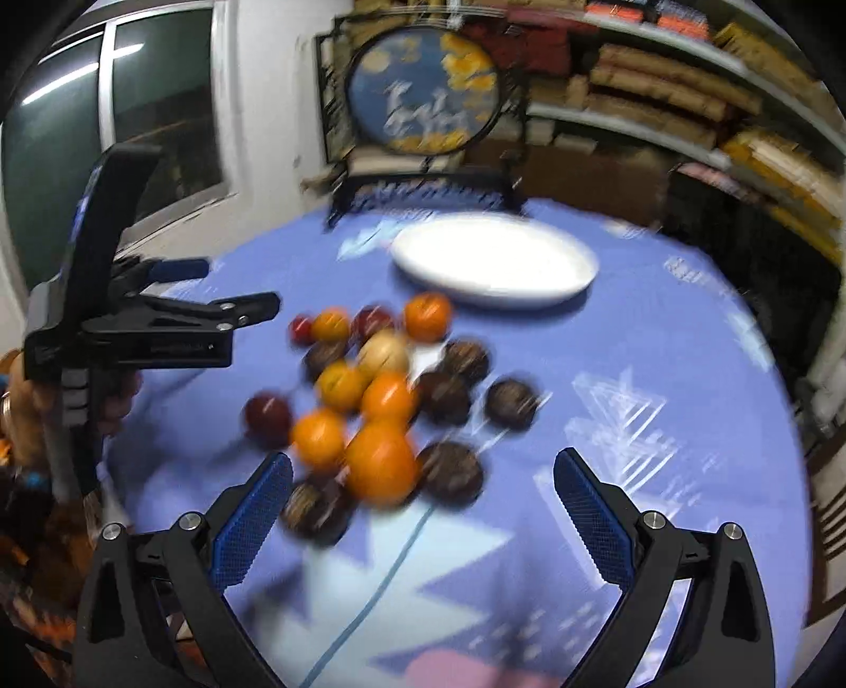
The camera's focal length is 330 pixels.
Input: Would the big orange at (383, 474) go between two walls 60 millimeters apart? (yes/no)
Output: Yes.
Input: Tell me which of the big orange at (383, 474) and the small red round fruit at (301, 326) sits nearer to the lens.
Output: The big orange.
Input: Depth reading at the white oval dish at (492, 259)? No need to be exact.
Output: 418 millimeters.
